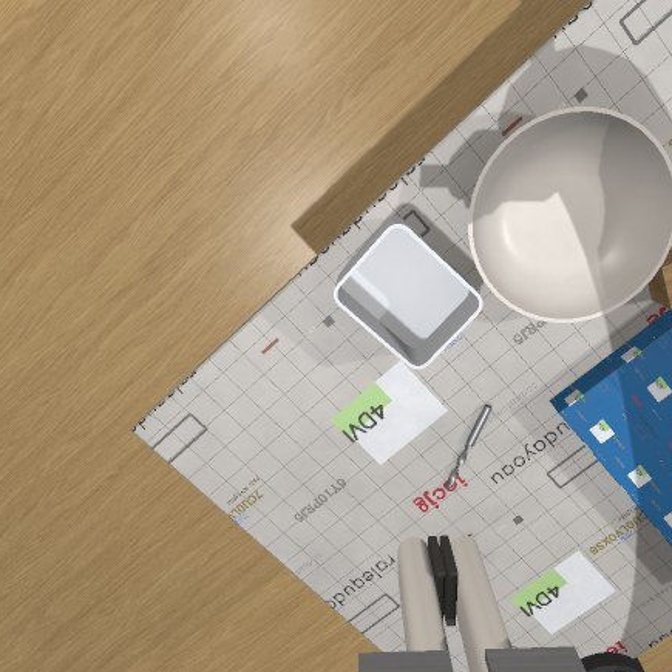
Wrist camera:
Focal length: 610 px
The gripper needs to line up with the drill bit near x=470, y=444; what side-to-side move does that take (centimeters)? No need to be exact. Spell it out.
right by eight centimetres

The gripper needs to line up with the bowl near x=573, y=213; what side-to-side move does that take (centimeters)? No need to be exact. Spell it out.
right by fifteen centimetres

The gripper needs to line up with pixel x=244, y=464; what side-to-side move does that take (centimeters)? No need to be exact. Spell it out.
left by twelve centimetres

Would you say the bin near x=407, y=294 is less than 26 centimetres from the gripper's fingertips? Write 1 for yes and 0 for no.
0

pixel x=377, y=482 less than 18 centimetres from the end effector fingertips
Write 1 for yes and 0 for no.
0

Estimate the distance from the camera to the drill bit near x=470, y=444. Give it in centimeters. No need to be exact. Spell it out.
fifty-three centimetres

